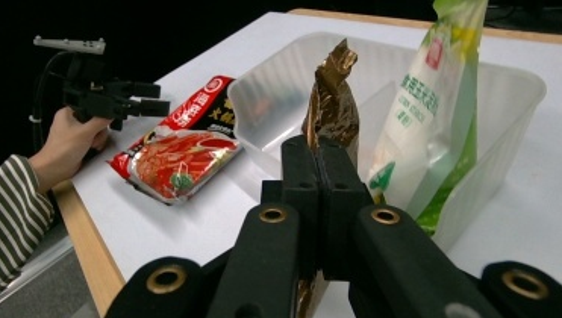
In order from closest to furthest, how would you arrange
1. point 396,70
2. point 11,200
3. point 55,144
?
point 396,70
point 11,200
point 55,144

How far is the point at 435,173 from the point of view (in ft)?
0.55

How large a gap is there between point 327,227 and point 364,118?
0.21 metres

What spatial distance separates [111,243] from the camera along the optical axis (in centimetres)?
35.0

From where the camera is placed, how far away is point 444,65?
18.0 centimetres

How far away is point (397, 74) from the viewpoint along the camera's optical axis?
0.990ft

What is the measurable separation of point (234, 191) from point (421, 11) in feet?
5.38

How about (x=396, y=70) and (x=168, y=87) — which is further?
(x=168, y=87)

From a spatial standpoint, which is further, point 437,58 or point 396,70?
point 396,70

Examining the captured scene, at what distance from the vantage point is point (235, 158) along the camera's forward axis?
38.9cm

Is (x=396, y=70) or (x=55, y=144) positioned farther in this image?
(x=55, y=144)

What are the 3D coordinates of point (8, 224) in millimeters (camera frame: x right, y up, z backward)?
(-328, -79, -396)

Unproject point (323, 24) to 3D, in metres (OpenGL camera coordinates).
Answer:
(0.076, 0.241, -0.584)

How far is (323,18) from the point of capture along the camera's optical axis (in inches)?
23.72

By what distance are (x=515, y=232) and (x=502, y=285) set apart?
0.748 ft

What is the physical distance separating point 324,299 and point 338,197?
0.19 meters

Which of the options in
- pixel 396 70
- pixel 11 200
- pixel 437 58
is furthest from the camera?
pixel 11 200

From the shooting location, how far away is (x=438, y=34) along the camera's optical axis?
20.9 cm

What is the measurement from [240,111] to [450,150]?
0.23 m

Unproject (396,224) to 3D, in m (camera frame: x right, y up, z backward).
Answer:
(0.024, -0.014, -0.069)

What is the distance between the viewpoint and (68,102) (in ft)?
1.39

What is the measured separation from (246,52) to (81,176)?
13.25 inches

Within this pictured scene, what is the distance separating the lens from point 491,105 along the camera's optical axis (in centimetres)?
24.9
